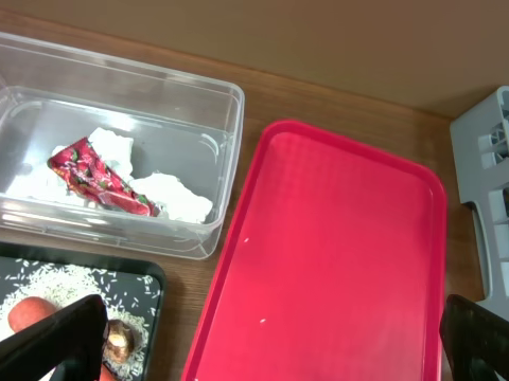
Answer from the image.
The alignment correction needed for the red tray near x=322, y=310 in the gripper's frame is 5.7 centimeters right and 25.3 centimeters down.
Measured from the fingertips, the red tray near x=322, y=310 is 36.1 centimeters away.
